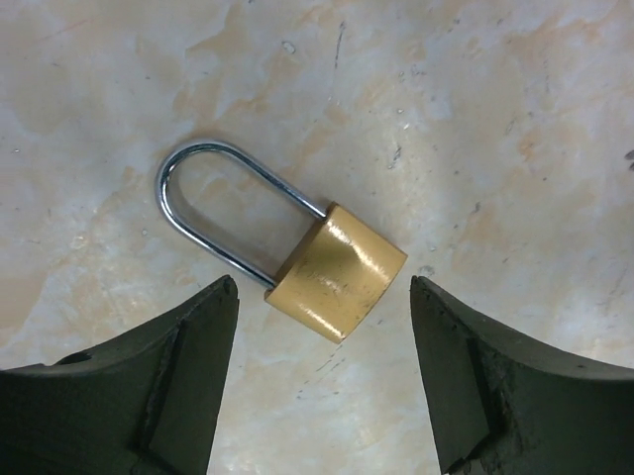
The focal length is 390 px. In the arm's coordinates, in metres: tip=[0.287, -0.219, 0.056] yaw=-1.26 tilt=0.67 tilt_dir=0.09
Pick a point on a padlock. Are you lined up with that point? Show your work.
Padlock: pixel (340, 269)
Going straight down, the gripper lands at: (314, 266)
Gap right in the image: about 0.012 m
Gap up in the image: about -0.002 m
Image right, in the arm's axes = (cos(yaw), sin(yaw)) = (cos(-1.26), sin(-1.26)) = (0.306, -0.952)
Image up, in the arm's axes = (-sin(yaw), cos(yaw)) = (0.952, 0.306)
Move = gap right * image right + gap up * image up = 0.012 * (0.306, -0.952) + (-0.002) * (0.952, 0.306) = (0.002, -0.012) m
New position = tip + move = (0.287, -0.219) + (0.002, -0.012) = (0.289, -0.231) m
Distance to move = sqrt(0.002^2 + (-0.012)^2) = 0.012 m
Lined up (within 0.02 m)? 0.012 < 0.02, so yes
